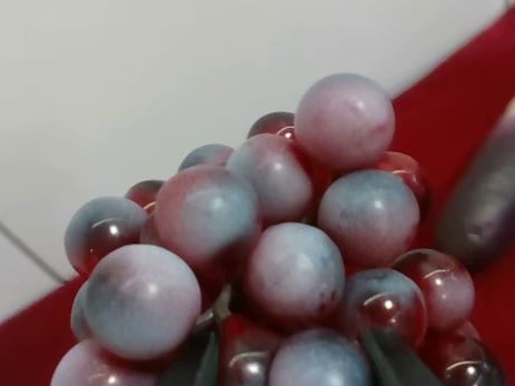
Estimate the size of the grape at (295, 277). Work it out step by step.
True size ≈ 1.7 cm
Edge pixels: (284, 328), (307, 226)
Size in pixels = √((307 − 284)² + (328 − 226)²) = 105 px
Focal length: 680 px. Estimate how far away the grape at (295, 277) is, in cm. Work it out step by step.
Depth = focal length × true size ÷ size in pixels = 680 × 1.7 ÷ 105 = 11.0 cm
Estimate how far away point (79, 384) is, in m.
0.11
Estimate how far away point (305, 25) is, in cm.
46.0
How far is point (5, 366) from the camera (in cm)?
46.7
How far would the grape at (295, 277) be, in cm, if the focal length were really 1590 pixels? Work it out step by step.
Depth = focal length × true size ÷ size in pixels = 1590 × 1.7 ÷ 105 = 25.7 cm
